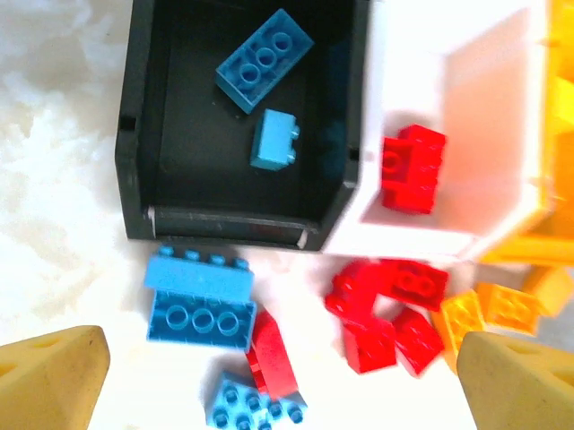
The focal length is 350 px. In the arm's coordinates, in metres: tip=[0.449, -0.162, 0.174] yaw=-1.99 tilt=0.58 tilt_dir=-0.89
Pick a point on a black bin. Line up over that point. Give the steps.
Black bin: pixel (135, 134)
Going straight down, the gripper lands at: (225, 284)
Error right in the image ~ -0.048 m
Error up in the image ~ 0.075 m
Image right, in the arm's axes = (cos(yaw), sin(yaw)) = (cos(-1.99), sin(-1.99)) = (-0.407, -0.913)
Image up, in the arm's axes = (-sin(yaw), cos(yaw)) = (0.913, -0.407)
Move = error right * image right + error up * image up = -0.048 * (-0.407, -0.913) + 0.075 * (0.913, -0.407) = (0.088, 0.013) m
Goal = tip + move = (0.449, -0.162) + (0.088, 0.013) = (0.537, -0.149) m
Distance to move = sqrt(0.088**2 + 0.013**2) = 0.089 m
Lined up before the move (within 0.02 m)? 0.089 >= 0.02, so no
